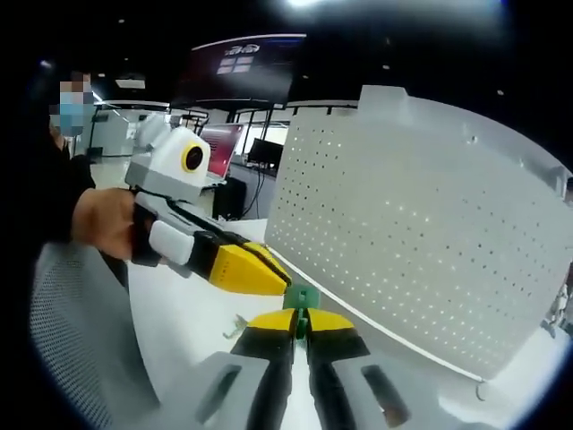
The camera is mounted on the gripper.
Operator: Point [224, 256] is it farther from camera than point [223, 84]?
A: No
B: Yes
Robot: A
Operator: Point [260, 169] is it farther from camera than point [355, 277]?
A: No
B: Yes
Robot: B
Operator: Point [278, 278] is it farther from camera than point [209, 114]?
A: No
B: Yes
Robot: A
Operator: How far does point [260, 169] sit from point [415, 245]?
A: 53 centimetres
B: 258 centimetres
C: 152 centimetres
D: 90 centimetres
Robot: B
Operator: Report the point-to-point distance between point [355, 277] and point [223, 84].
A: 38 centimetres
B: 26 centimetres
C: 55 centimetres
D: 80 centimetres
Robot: D
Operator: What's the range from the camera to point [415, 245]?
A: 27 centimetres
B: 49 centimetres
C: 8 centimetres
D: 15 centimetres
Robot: A
